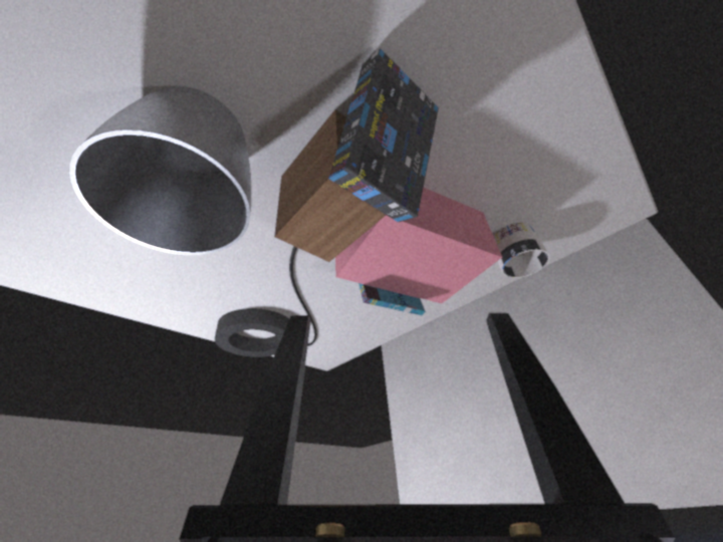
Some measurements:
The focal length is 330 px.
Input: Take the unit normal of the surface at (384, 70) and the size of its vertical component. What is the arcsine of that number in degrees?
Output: 26
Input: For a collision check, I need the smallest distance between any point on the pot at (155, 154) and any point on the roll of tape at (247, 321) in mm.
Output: 218
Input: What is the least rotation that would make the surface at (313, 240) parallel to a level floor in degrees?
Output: 0
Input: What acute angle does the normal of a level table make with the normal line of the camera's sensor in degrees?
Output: 53
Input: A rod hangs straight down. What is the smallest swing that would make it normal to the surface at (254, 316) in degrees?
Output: 90
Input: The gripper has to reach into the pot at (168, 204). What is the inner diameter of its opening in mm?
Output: 96
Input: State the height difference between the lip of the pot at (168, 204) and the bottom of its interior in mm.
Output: 78
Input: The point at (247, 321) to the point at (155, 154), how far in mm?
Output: 252
